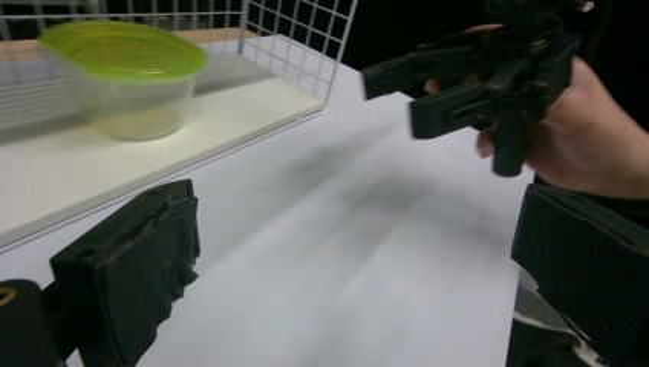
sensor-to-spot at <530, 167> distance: 26.7 centimeters.
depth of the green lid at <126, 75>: 21.7 centimeters.
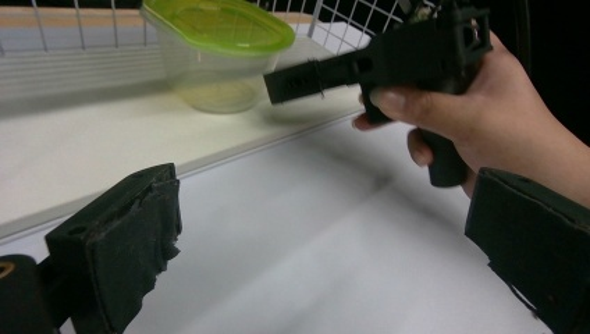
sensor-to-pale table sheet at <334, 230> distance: 20.3 centimeters.
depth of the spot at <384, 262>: 19.6 centimeters.
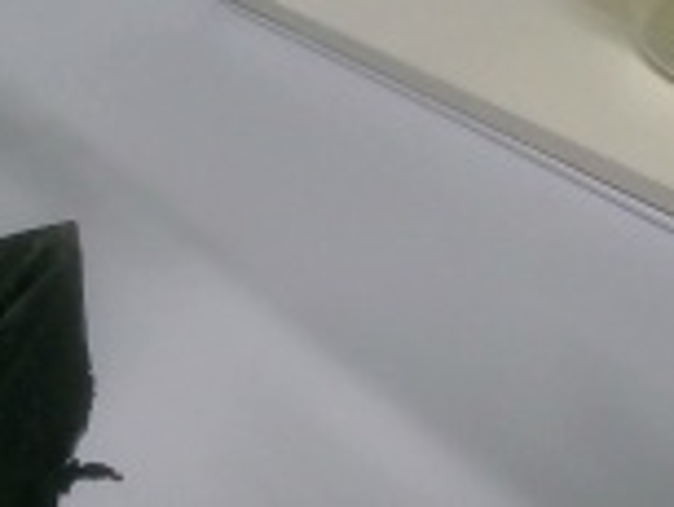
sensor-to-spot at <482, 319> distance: 23.4 centimeters.
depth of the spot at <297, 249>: 26.2 centimeters.
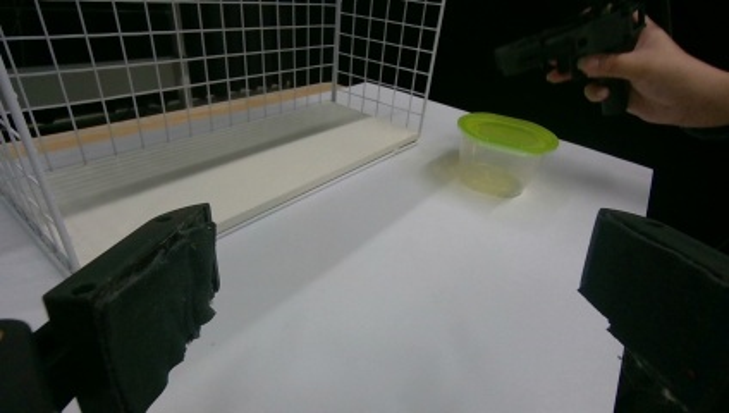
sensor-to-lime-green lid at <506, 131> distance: 39.0 centimeters.
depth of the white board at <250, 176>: 34.2 centimeters.
